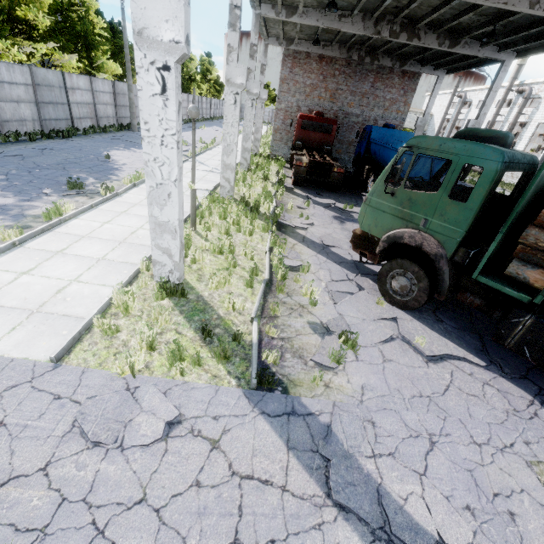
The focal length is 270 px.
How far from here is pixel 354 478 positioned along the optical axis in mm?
3301

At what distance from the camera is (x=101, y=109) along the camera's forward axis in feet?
74.8

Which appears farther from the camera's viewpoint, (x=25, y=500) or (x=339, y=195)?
(x=339, y=195)

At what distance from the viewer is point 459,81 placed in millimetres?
45594

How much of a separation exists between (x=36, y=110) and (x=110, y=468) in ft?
73.3

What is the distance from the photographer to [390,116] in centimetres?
2208

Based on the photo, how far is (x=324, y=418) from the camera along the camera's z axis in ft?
12.9

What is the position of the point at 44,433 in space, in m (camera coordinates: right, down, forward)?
(-2.72, 1.93, 3.25)

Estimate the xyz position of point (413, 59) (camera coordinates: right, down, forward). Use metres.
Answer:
(10.25, -15.36, 19.70)

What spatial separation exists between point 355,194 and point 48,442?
17031 millimetres

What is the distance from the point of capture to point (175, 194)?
5141mm

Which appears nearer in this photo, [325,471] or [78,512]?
[78,512]

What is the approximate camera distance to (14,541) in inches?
96.5

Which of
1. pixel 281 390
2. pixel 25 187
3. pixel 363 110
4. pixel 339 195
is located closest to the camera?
pixel 281 390

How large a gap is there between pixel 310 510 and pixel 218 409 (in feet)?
5.23

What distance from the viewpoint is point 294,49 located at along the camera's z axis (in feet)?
66.3

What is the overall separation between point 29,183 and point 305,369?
39.9ft

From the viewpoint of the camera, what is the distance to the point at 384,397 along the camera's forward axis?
14.4ft

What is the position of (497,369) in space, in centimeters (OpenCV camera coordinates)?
(444, 191, 535)

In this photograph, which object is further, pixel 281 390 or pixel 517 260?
pixel 517 260

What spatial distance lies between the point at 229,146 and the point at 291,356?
30.7ft

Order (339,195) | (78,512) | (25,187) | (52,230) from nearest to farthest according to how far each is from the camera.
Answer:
(78,512)
(52,230)
(25,187)
(339,195)

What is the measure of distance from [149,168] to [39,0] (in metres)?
26.2
